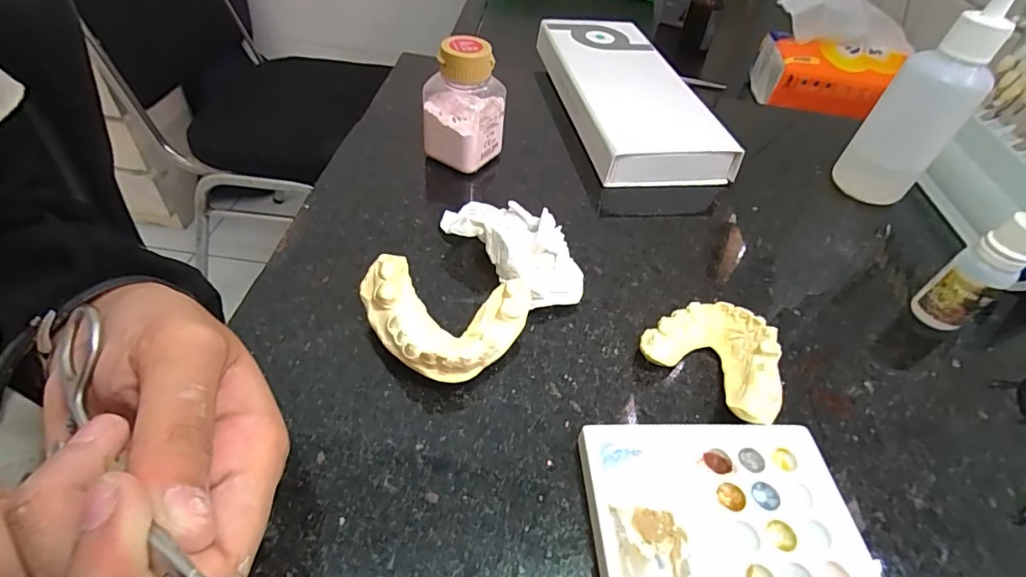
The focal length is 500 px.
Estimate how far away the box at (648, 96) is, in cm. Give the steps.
Edges: (544, 19), (689, 185)
Actual span ≈ 17.3 cm
Span in pixels = √((689 − 544)² + (185 − 19)²) = 220 px
Distance = focal length × actual span / span in pixels = 500 × 17.3 / 220 = 39.3 cm
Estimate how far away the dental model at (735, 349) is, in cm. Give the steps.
Edges: (646, 330), (778, 414)
Actual span ≈ 7.1 cm
Span in pixels = √((778 − 646)² + (414 − 330)²) = 156 px
Distance = focal length × actual span / span in pixels = 500 × 7.1 / 156 = 22.8 cm
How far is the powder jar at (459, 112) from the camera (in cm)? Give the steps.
Edges: (472, 35), (460, 172)
Actual span ≈ 8.5 cm
Span in pixels = √((472 − 460)² + (172 − 35)²) = 138 px
Distance = focal length × actual span / span in pixels = 500 × 8.5 / 138 = 30.8 cm
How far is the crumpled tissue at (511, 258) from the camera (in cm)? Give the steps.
Edges: (467, 203), (580, 301)
Actual span ≈ 7.8 cm
Span in pixels = √((580 − 467)² + (301 − 203)²) = 150 px
Distance = focal length × actual span / span in pixels = 500 × 7.8 / 150 = 26.0 cm
